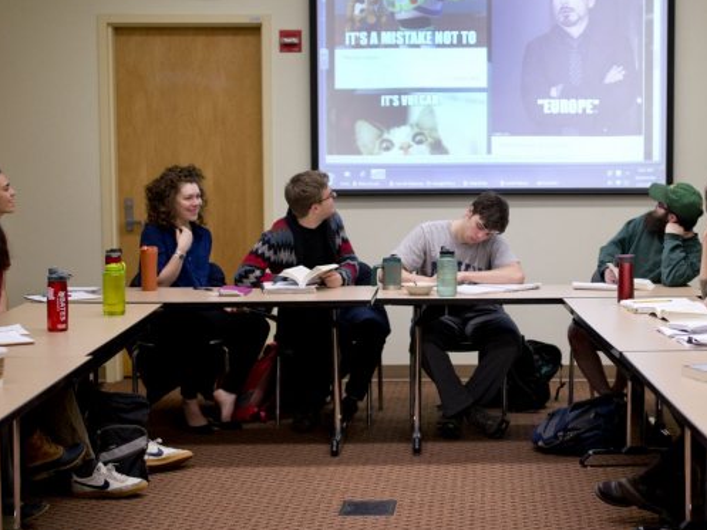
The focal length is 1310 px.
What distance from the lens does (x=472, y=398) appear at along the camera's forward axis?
233 inches

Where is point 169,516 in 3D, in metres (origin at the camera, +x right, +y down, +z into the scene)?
(-0.65, 0.89, 4.65)

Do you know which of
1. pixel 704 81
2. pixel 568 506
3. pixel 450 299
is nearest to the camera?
pixel 568 506

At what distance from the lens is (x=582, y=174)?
23.9 ft

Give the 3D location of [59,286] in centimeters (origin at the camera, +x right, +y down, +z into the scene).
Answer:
(-105, 8, 471)

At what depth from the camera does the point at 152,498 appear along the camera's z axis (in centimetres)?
492

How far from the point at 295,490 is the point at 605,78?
338cm

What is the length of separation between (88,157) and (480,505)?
3701mm

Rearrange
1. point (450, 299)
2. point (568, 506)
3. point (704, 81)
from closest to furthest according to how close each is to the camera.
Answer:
point (568, 506) < point (450, 299) < point (704, 81)

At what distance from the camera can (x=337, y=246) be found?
6.20 metres

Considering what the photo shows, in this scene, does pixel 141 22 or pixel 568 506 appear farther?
pixel 141 22

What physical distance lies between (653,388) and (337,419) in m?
2.32

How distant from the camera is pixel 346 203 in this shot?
24.2ft

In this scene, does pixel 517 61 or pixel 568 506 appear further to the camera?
pixel 517 61

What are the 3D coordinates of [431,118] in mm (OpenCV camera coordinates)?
(438, -819, 7296)

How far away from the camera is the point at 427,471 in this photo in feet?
17.2

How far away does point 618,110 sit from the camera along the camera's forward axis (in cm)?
724

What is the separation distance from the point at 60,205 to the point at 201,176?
1.51 m

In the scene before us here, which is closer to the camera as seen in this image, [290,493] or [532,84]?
[290,493]

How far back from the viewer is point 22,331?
181 inches

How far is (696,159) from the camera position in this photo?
7.25m

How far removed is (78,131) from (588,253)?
9.71 feet

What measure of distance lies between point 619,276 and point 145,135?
314 centimetres
